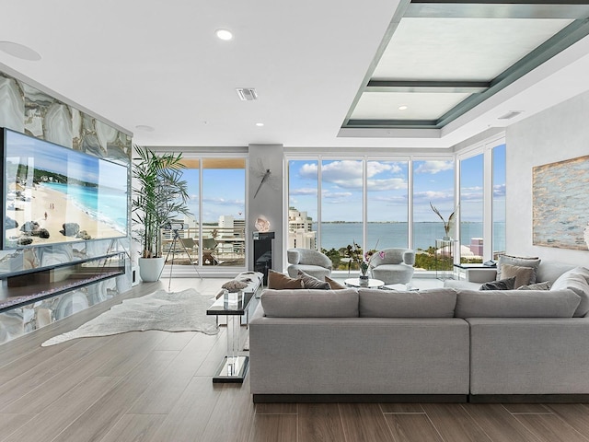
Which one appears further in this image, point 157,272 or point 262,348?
point 157,272

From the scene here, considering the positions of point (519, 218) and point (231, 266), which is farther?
point (231, 266)

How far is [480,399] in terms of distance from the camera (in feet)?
7.86

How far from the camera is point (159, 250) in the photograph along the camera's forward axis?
739cm

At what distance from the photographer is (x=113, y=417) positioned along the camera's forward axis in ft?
7.32

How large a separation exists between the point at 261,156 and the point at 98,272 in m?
3.54

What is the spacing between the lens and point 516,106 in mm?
4387

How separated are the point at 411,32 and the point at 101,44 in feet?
9.19

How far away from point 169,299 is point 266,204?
2.68 m

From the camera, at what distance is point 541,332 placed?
7.68 ft

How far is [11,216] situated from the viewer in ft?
12.0

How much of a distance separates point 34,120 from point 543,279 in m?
6.08

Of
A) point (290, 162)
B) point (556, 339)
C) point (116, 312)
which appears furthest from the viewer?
point (290, 162)

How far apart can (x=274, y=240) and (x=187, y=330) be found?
3.33 metres

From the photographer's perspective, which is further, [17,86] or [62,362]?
[17,86]

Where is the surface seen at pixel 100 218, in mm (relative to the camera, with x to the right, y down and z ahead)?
(-2937, -35, 5328)

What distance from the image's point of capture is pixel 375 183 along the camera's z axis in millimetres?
7559

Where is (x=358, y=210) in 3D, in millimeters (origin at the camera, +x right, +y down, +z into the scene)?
(1376, -228, 7562)

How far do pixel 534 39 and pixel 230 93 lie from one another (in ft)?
10.6

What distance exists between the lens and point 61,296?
436 centimetres

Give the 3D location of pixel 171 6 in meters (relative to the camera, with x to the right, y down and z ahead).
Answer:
(-0.87, -1.51, 2.48)

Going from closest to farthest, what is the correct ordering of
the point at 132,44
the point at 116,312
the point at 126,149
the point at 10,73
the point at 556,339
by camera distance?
the point at 556,339 < the point at 132,44 < the point at 10,73 < the point at 116,312 < the point at 126,149

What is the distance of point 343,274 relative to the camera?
740 centimetres
